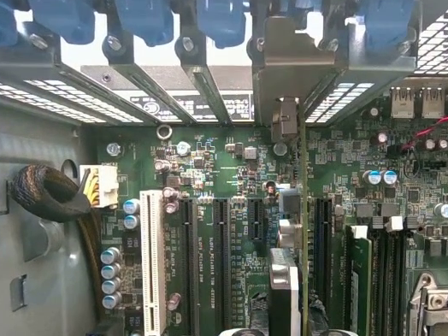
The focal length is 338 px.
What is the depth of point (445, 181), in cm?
20.9
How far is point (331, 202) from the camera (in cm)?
20.4
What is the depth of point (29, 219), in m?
0.152
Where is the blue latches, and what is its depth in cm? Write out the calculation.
Location: (146, 16)
Edges: (121, 21), (173, 21)
Apparent span = 173 − 121 = 52 px
Real span ≈ 1.3 cm
Distance from the camera = focal length × real span / apparent span = 338 × 1.3 / 52 = 8.5 cm
